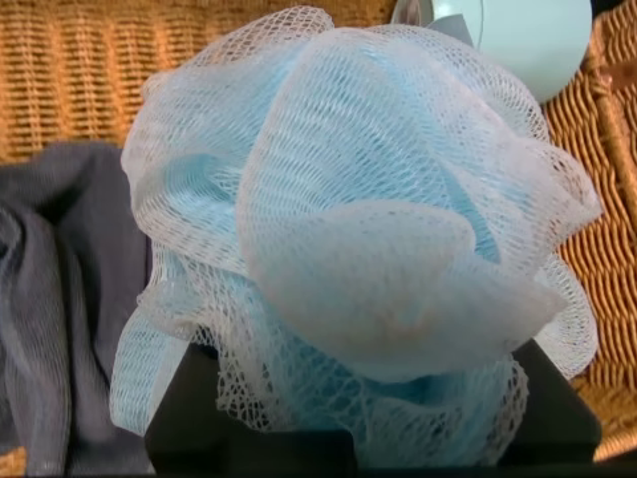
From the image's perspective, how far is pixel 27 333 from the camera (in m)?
0.158

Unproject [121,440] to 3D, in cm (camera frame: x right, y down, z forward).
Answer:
(-8.7, 8.9, 18.6)

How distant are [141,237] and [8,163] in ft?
0.224

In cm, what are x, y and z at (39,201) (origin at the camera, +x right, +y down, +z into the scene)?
(-12.7, -1.7, 18.9)

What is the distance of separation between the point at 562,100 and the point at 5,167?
326mm

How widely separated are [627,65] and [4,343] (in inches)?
13.84

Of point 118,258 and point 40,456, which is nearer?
point 40,456

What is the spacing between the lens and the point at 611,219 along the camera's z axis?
0.268 meters

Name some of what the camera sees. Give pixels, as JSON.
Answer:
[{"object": "pale blue mesh bath pouf", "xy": [352, 239]}]

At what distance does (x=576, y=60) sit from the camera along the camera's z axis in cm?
25.5

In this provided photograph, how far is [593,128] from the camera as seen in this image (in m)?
0.272

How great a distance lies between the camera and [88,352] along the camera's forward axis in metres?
0.176

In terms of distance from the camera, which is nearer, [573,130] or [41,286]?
[41,286]

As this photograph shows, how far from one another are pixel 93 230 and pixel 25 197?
0.032 meters

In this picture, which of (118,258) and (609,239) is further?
(609,239)

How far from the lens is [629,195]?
25.9cm

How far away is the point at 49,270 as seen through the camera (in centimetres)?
17.0

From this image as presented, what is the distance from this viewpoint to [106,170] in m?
0.212
